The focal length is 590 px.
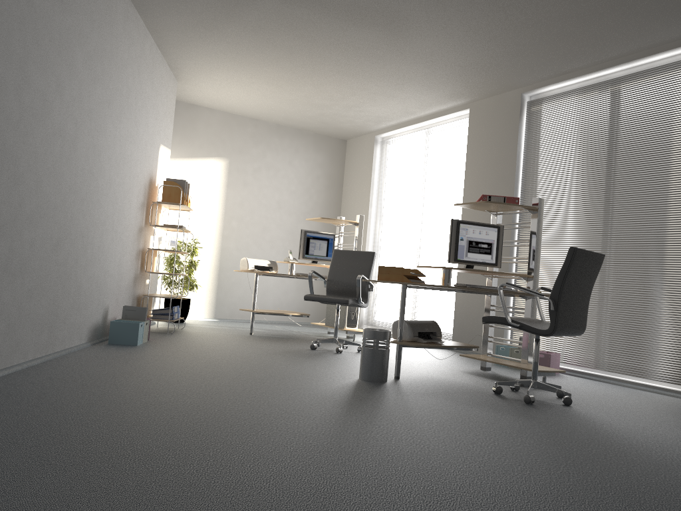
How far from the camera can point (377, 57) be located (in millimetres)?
5978

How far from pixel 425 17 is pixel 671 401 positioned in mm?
3652

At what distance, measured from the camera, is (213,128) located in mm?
8370

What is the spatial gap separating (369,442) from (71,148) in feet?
9.76

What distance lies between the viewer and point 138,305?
6366mm

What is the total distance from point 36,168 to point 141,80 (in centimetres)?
240

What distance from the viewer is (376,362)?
4225 mm

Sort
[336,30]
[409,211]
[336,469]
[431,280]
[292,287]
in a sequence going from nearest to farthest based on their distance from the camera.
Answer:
1. [336,469]
2. [336,30]
3. [431,280]
4. [409,211]
5. [292,287]

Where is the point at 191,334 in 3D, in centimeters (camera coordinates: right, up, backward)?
(-160, -85, -634)

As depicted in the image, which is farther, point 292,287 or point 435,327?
point 292,287

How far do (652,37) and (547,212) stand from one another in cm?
185

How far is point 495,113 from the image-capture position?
6.78 meters

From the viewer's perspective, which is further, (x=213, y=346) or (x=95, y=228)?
(x=213, y=346)

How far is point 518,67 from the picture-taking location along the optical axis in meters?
5.92

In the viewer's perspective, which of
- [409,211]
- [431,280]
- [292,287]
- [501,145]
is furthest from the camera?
[292,287]

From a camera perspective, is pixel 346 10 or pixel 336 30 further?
pixel 336 30

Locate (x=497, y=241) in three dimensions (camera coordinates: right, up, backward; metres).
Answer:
(1.36, 0.12, -5.13)

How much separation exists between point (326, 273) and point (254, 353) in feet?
13.8

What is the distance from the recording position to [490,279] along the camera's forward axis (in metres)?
5.45

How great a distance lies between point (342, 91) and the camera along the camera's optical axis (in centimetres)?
713

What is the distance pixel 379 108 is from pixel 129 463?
6.35 m

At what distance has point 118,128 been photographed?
16.8 ft

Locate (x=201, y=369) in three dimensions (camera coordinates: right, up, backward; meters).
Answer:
(-0.98, -0.80, -4.13)
